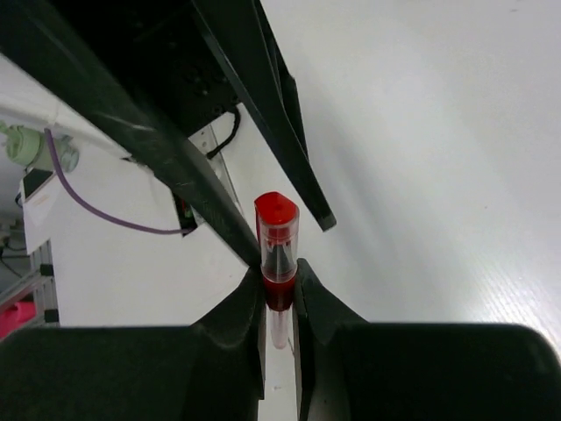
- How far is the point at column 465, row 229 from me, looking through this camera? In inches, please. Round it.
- 16 inches.
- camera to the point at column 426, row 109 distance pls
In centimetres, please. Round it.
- 46 centimetres.
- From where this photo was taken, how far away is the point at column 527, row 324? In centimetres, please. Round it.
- 37 centimetres.
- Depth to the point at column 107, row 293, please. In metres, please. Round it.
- 0.69 metres.
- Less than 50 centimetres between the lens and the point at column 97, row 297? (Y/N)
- N.
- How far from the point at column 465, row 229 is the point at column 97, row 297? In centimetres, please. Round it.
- 68 centimetres.
